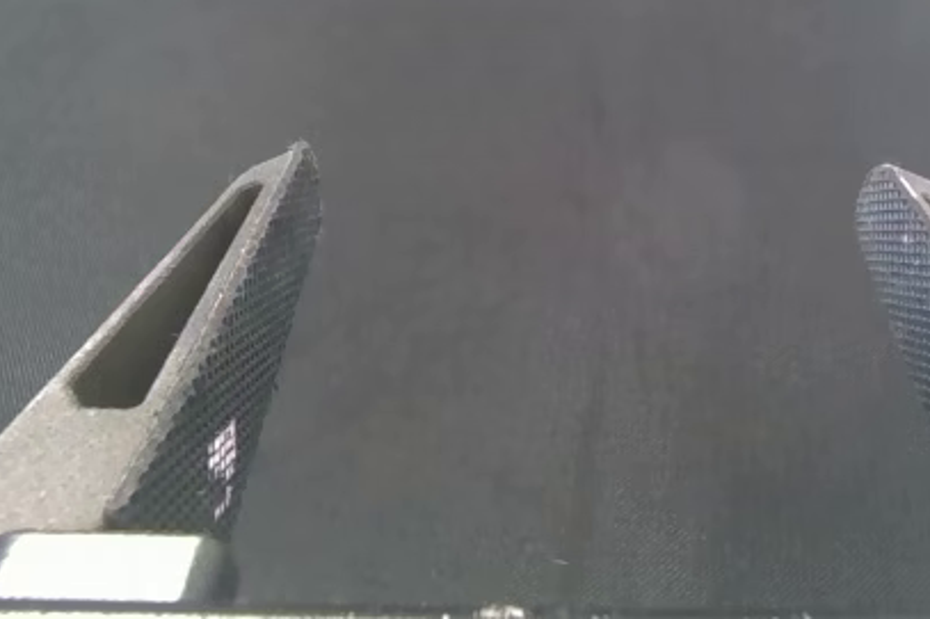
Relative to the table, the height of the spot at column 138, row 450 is eight inches.
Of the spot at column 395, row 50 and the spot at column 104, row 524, the spot at column 395, row 50 is lower.
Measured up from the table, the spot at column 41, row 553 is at eight inches.
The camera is eleven inches above the table.
